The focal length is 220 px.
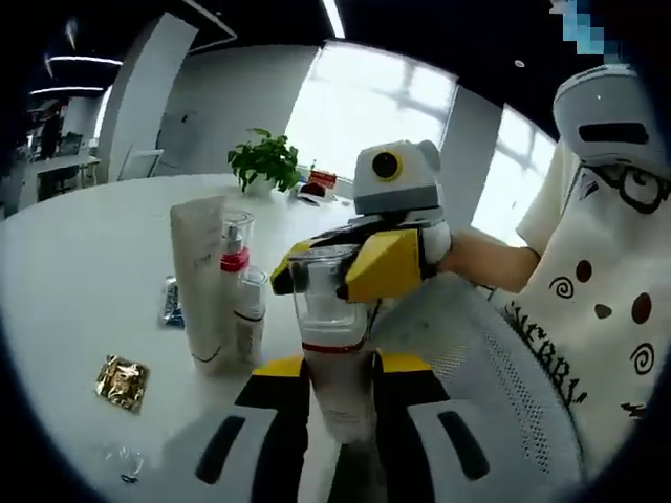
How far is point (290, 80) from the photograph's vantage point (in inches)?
79.15

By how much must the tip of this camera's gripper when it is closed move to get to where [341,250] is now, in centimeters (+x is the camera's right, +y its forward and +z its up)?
(0.3, -2.3, 5.1)

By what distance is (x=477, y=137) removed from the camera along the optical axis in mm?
1979

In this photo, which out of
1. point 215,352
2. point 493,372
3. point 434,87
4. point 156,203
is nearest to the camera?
point 493,372

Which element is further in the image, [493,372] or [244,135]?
[244,135]

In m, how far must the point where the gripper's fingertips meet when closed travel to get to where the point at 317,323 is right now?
0.039

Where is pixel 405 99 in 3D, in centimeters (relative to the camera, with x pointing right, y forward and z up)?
(74.5, 203.9, 175.5)

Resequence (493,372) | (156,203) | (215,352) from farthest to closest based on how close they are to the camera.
(156,203), (215,352), (493,372)

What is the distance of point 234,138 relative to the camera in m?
2.253

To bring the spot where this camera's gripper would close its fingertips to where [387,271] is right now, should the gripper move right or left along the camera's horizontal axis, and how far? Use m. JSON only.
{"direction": "right", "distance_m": 0.020}

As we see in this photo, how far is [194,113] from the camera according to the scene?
2088 millimetres

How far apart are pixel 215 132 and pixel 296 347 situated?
297.8 centimetres

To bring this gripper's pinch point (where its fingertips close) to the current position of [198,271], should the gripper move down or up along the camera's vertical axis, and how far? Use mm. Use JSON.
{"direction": "up", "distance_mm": 35}

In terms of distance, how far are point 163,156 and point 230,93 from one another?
1.395m

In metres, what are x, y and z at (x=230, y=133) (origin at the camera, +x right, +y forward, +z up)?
(-1.377, 2.227, 1.463)

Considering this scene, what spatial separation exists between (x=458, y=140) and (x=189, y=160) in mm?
3434

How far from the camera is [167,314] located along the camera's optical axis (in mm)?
225

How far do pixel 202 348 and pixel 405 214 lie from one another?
222 mm

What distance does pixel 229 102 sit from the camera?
81.67 inches

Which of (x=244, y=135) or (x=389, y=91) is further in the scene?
(x=244, y=135)

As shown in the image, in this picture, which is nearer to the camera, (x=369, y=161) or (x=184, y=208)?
(x=184, y=208)

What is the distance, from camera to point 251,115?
7.081 ft

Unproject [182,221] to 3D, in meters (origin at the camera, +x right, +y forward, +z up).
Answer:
(-0.099, 0.112, 0.018)

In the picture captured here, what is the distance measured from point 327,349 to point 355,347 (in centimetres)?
1.3

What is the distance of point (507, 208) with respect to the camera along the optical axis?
2165 millimetres

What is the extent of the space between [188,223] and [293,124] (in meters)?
2.609

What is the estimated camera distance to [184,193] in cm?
72.3
